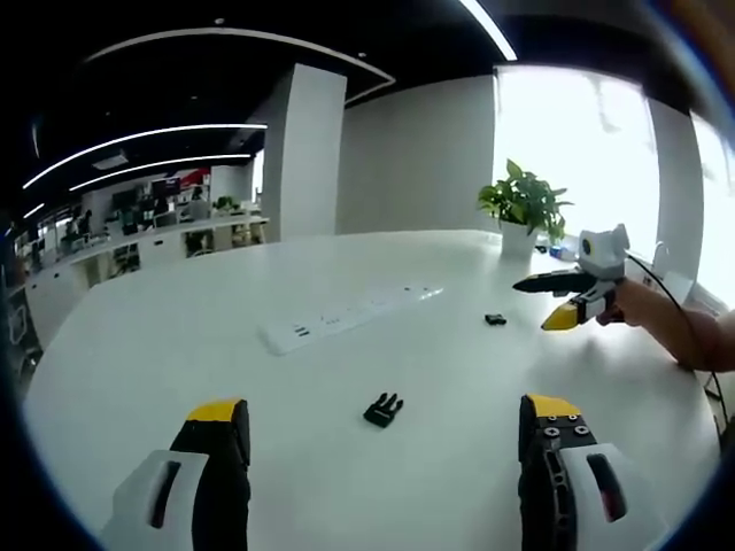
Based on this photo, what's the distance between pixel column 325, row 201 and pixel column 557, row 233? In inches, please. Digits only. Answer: 90.1
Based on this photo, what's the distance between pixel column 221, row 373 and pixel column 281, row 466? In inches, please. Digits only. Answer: 4.5
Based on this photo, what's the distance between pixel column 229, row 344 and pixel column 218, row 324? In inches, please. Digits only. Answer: 2.2
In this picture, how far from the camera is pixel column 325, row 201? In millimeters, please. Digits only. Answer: 2486
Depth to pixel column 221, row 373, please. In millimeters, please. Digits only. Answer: 181
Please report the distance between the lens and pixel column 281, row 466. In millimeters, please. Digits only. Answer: 112
